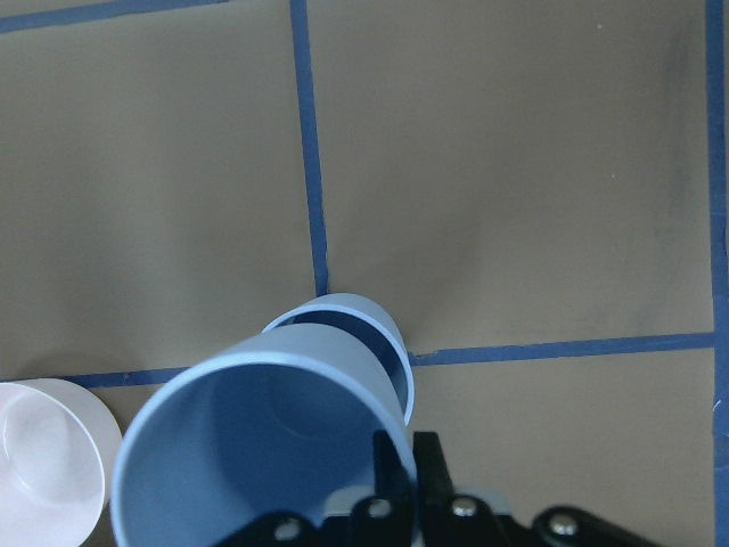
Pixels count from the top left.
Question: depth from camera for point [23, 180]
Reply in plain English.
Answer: Seen from the camera, point [23, 180] lies at a depth of 35.0 centimeters.

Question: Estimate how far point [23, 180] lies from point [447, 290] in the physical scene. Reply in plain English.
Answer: The 3D distance between point [447, 290] and point [23, 180] comes to 28.8 centimeters.

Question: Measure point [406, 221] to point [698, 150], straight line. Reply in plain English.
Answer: A string stretched from point [406, 221] to point [698, 150] would measure 17.9 centimeters.

